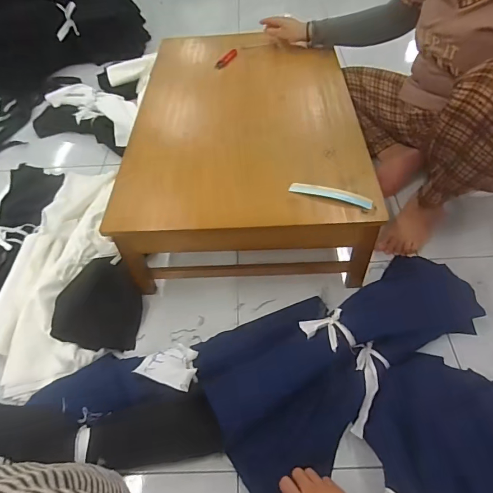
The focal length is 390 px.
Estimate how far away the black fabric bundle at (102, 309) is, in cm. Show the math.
Endpoints: (97, 258), (97, 351)
Actual size ≈ 19.0 cm
Size in pixels = 351 - 258 = 93 px
Depth = focal length * actual size / size in pixels = 390 * 19.0 / 93 = 79.7 cm
